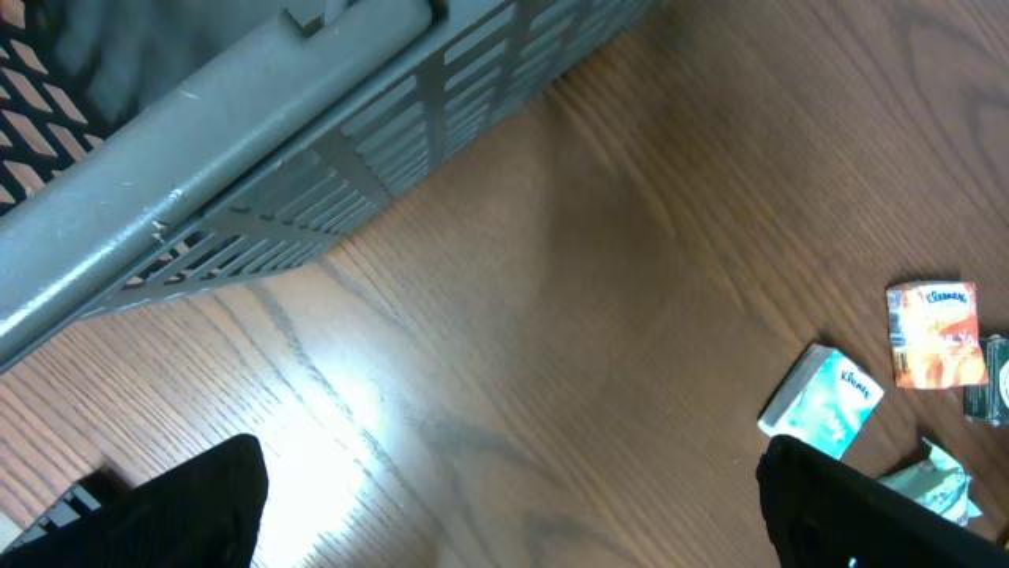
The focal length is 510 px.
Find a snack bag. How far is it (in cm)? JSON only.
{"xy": [934, 306], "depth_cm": 35.3}
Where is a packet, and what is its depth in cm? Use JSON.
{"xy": [934, 482], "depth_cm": 35.6}
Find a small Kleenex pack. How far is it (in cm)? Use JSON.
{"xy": [828, 395], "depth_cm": 34.7}
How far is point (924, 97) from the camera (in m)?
0.388
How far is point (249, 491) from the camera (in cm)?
9.4
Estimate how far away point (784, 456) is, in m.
0.085
